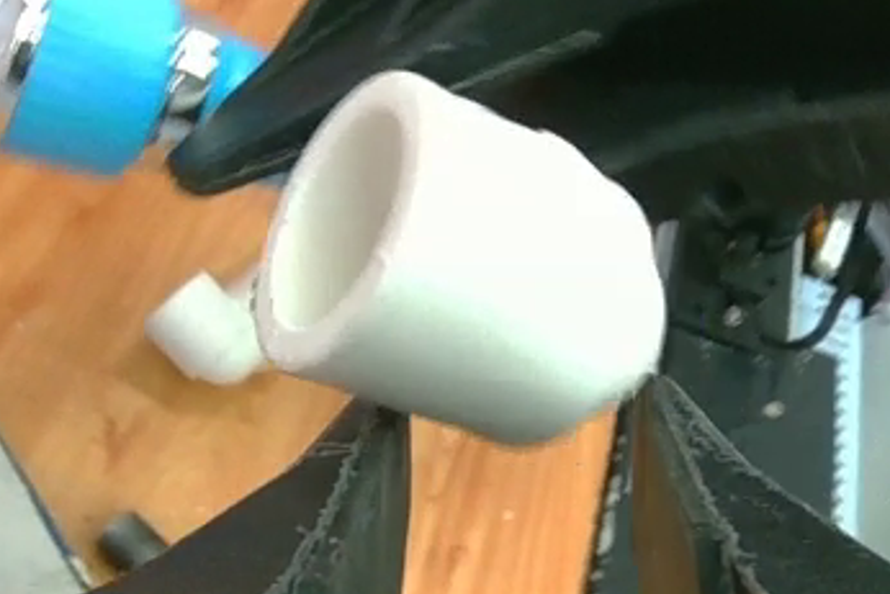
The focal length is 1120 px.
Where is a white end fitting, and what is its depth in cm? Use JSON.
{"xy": [456, 284], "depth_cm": 10.8}
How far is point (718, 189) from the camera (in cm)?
18.8
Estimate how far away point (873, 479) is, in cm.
57.2
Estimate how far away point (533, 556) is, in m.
0.48
